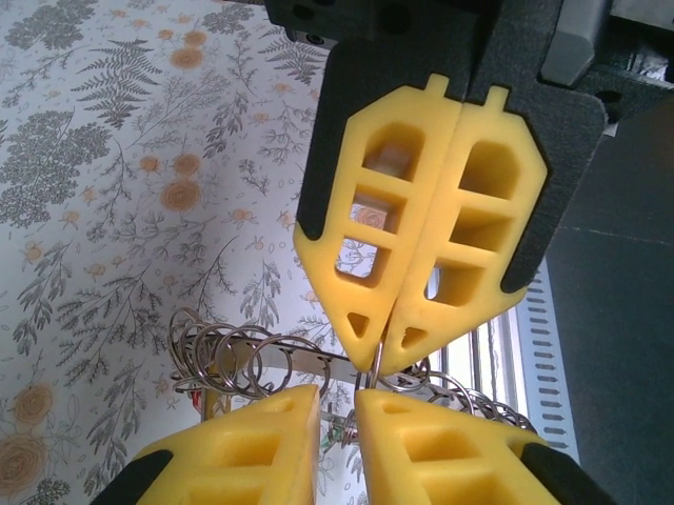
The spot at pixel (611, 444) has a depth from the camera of 35 cm.
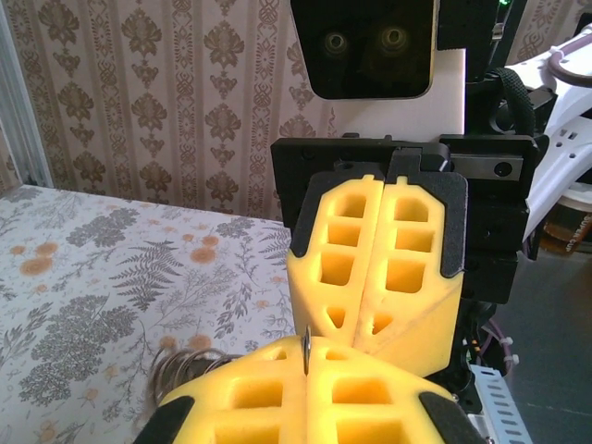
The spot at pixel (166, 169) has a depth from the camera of 74 cm.
